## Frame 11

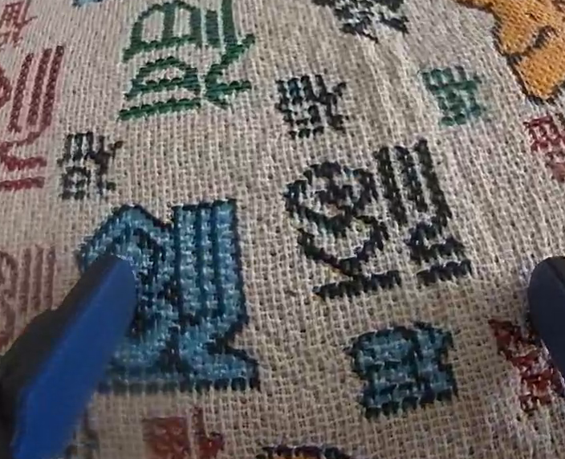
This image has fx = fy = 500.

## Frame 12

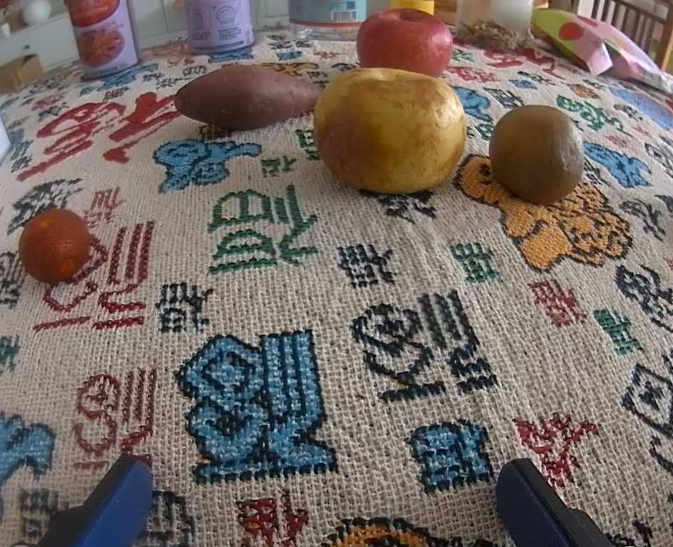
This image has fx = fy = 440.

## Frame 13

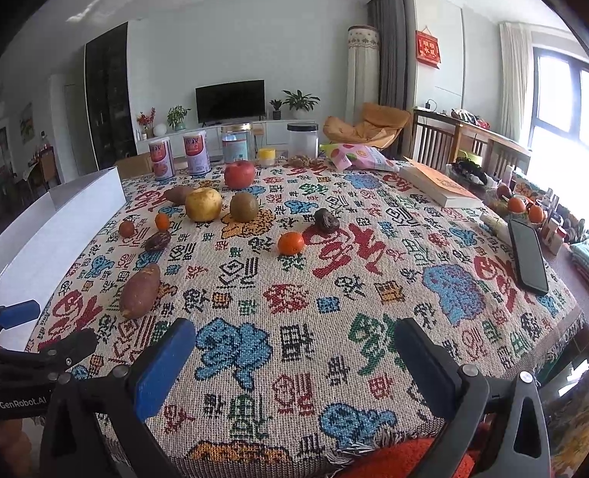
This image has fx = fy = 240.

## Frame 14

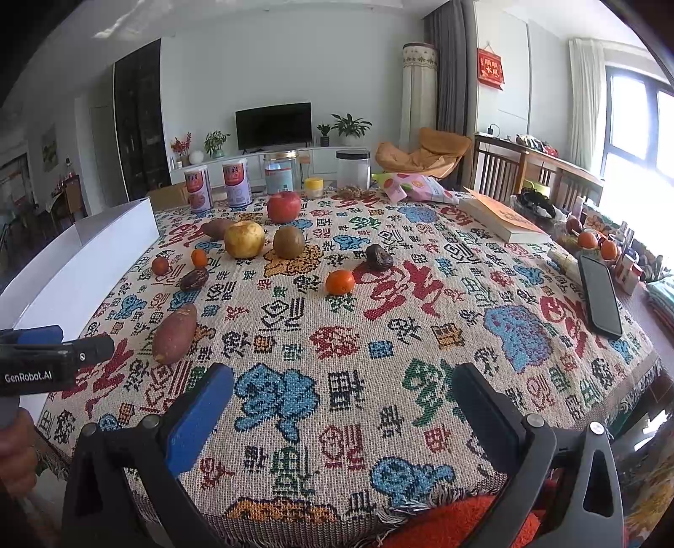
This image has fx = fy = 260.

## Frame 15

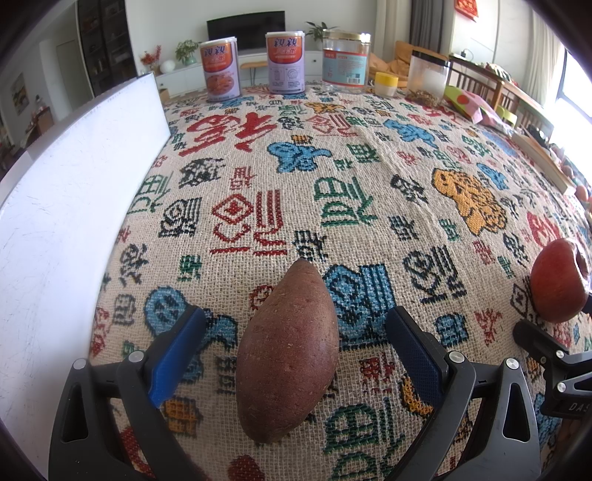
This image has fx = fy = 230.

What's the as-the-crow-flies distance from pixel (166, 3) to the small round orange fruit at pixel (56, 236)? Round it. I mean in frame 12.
Looks like 259 cm.
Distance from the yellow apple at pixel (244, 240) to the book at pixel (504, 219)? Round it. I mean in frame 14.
47 cm or so.
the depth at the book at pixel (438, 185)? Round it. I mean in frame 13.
I'd say 44 cm.
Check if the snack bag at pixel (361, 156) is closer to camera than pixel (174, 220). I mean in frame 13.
No.
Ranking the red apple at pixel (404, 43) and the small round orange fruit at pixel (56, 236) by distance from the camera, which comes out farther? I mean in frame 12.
It's the red apple.
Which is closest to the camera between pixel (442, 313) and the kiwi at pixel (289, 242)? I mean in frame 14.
Pixel (442, 313) is nearer.
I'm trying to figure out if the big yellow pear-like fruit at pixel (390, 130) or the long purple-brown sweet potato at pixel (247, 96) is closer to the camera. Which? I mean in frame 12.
Should be the big yellow pear-like fruit.
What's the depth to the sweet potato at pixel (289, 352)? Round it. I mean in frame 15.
Somewhere near 7 cm.
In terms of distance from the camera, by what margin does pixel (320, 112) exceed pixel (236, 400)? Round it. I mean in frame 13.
My estimate is 252 cm.
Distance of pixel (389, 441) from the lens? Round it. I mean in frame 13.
It's about 12 cm away.
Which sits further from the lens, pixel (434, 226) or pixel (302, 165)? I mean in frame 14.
Probably pixel (302, 165).
